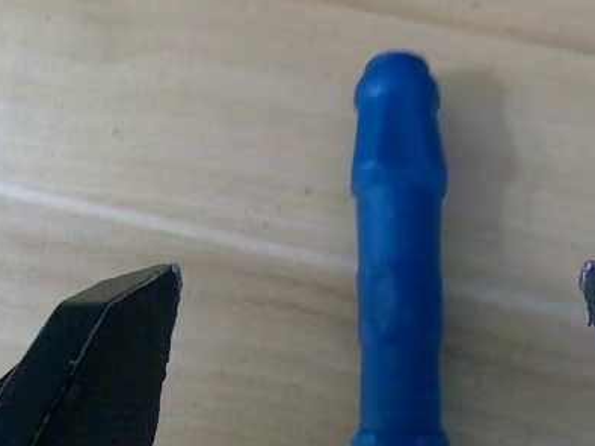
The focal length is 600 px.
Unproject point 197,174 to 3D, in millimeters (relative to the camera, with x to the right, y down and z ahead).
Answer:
(-24, -11, 143)

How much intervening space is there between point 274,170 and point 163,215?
2.8cm

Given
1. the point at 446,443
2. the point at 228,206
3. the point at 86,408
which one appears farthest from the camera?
the point at 228,206

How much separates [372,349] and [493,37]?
8.9 centimetres

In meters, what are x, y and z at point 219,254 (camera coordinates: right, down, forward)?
(-0.018, 0.007, 0.135)

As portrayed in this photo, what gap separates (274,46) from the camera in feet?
0.509

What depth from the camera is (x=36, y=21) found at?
16.6cm

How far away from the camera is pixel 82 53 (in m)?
0.161

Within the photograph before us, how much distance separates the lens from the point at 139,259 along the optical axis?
0.138 meters

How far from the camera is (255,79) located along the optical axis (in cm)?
15.2

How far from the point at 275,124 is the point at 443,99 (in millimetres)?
42

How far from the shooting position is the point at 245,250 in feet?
0.443

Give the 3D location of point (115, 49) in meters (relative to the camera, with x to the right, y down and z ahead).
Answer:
(-0.048, -0.046, 0.160)

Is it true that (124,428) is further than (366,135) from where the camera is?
No

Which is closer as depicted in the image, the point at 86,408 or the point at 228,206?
the point at 86,408

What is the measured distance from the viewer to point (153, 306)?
3.52 inches

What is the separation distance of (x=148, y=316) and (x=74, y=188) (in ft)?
0.227

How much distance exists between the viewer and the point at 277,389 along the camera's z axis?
0.406 feet

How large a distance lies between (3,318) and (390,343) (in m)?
0.086

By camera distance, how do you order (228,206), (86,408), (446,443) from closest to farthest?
(86,408), (446,443), (228,206)

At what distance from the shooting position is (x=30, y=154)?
149 mm

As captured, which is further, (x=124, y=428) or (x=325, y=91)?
(x=325, y=91)

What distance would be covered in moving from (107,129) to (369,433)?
96 mm
